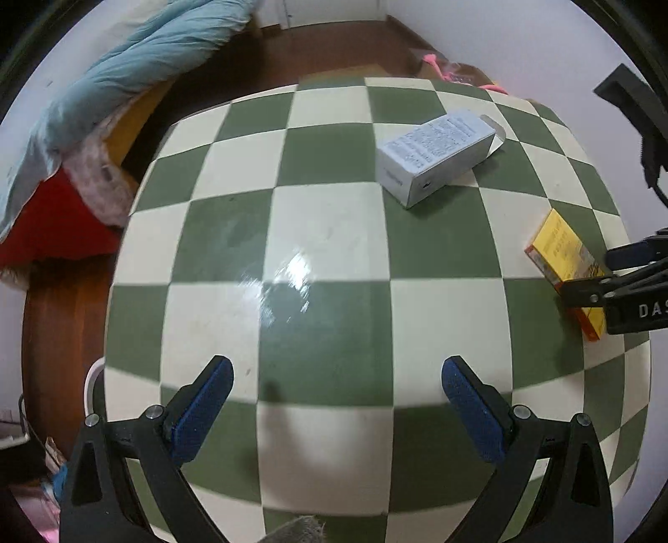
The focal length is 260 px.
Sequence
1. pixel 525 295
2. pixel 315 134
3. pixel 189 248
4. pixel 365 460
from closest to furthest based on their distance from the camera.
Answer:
pixel 365 460 → pixel 525 295 → pixel 189 248 → pixel 315 134

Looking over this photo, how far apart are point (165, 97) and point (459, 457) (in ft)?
5.39

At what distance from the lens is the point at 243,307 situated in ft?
0.51

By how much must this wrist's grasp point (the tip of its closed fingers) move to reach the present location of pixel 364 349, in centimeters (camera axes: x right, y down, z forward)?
(1.6, 0.3, 1.3)

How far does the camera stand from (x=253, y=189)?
186mm

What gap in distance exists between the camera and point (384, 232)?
165 millimetres

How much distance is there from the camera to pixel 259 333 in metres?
0.15

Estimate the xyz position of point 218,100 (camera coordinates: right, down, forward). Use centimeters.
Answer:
(-58.9, -91.6, 94.0)

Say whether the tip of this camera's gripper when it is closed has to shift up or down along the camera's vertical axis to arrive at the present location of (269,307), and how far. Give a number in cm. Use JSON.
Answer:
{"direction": "up", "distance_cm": 2.0}

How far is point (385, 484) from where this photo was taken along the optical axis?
11.6 centimetres

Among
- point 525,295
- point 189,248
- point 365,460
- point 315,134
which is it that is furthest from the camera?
point 315,134

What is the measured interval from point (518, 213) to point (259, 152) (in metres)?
0.23

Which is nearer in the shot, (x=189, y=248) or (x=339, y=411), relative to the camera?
(x=339, y=411)

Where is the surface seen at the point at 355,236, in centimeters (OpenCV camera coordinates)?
(1.3, -3.1, 16.6)

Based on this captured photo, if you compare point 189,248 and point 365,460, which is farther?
point 189,248

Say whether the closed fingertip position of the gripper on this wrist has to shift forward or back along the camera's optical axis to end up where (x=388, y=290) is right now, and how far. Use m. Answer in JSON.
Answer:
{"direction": "forward", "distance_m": 0.022}

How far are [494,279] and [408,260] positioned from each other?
0.205 ft

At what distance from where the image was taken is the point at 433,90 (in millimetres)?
218

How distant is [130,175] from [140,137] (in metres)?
0.44

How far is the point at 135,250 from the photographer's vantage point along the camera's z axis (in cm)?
18.0

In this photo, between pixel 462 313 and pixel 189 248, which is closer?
pixel 462 313

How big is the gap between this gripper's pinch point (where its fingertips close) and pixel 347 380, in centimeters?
2.3

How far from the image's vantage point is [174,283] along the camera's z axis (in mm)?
166

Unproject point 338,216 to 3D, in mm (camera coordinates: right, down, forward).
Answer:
(2, -46, 171)

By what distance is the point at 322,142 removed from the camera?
0.20m

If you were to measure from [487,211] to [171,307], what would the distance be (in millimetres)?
247

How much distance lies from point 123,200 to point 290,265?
61.9cm
